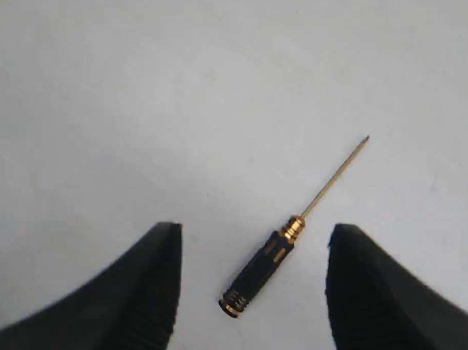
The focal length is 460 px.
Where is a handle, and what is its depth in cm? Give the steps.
Pixel: (261, 270)
Edge pixels: (225, 312), (367, 136)
Size in the image = sqrt((367 - 225)^2 + (312 - 136)^2) = 226 px
Physical size ≈ 17.5 cm
Distance from the camera = focal length * physical size / size in the image = 460 * 17.5 / 226 = 35.6 cm
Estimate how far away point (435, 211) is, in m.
0.349
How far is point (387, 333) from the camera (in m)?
0.076
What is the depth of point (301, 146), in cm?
36.8
